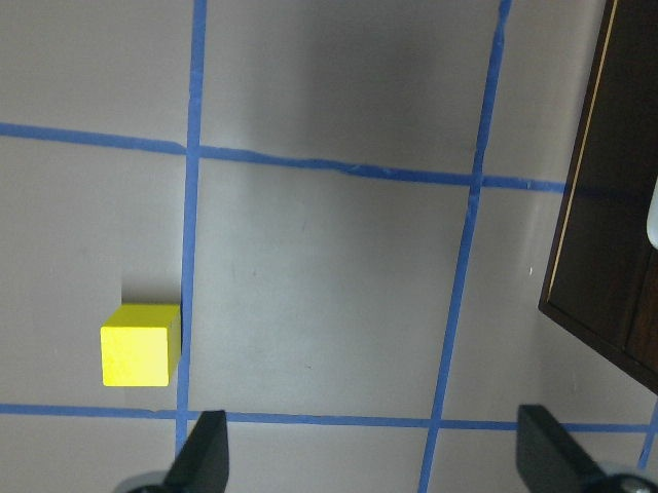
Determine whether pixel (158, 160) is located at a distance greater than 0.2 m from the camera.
Yes.
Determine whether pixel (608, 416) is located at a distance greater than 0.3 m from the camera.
Yes.
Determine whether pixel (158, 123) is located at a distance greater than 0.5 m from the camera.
No.
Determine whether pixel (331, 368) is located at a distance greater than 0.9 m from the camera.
No.
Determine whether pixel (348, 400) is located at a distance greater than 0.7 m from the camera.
No.
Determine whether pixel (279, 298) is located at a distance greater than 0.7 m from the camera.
No.
